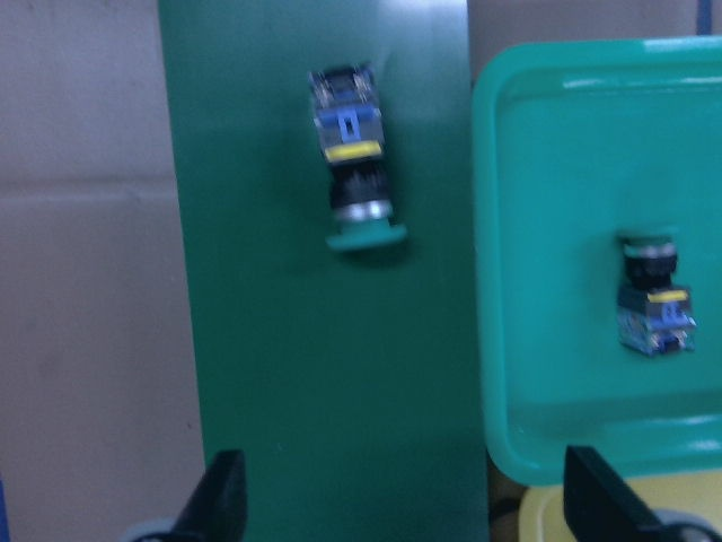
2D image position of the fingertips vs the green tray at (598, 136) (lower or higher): lower
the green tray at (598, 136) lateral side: right
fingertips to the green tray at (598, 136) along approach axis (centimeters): 19
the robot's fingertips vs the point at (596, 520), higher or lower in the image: higher
